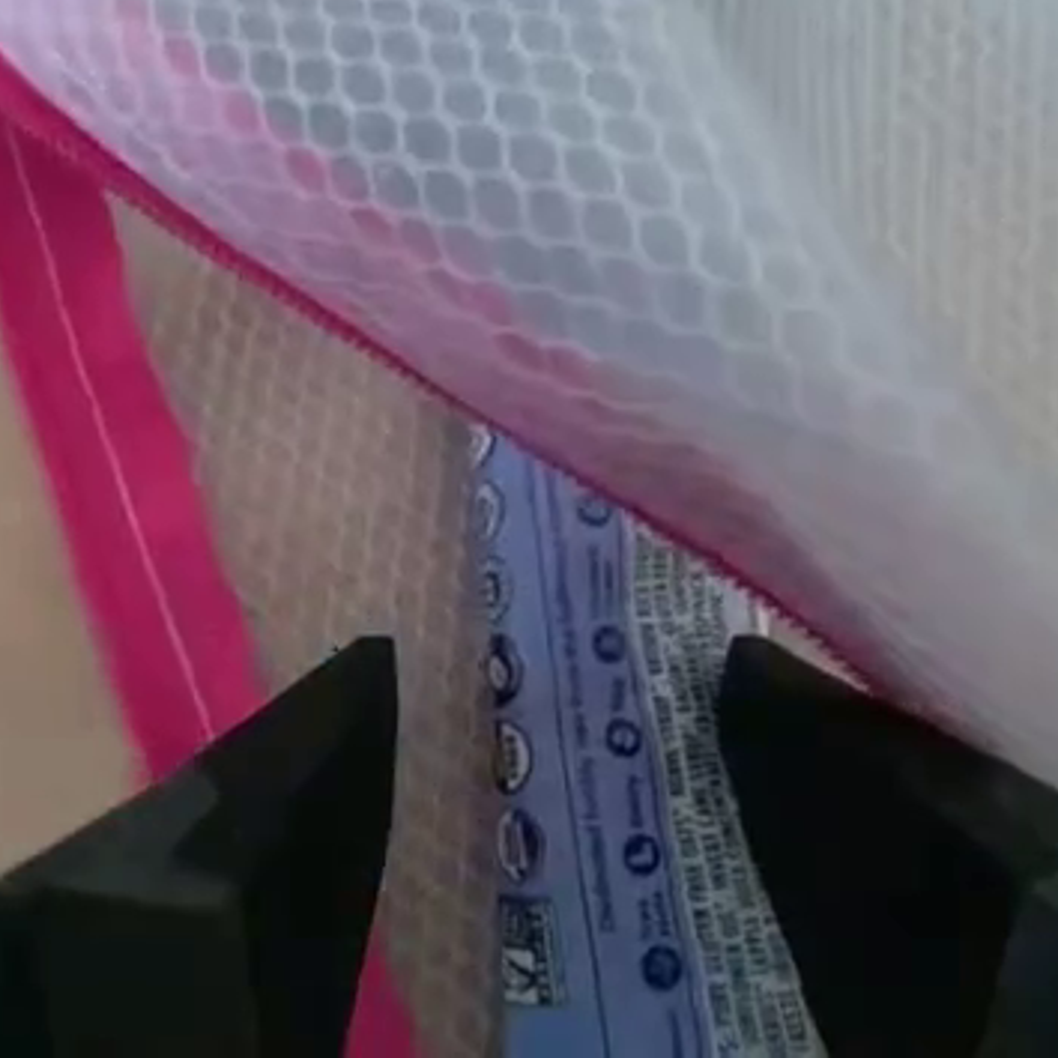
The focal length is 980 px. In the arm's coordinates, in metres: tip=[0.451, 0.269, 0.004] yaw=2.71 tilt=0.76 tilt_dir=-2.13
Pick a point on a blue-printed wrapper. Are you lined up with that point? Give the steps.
Blue-printed wrapper: pixel (572, 790)
Going straight down, the gripper lands at: (563, 687)
Error right in the image ≈ 0.001 m
Error up in the image ≈ -0.011 m
Image right, in the arm's axes = (cos(yaw), sin(yaw)) = (cos(2.71), sin(2.71)) = (-0.908, 0.418)
Image up, in the arm's axes = (-sin(yaw), cos(yaw)) = (-0.418, -0.908)
Move = error right × image right + error up × image up = 0.001 × (-0.908, 0.418) + (-0.011) × (-0.418, -0.908) = (0.004, 0.010) m
Goal = tip + move = (0.451, 0.269) + (0.004, 0.010) = (0.455, 0.279) m
Distance to move = √(0.004² + 0.010²) = 0.011 m
Lined up (within 0.02 m)? 0.011 < 0.02, so yes
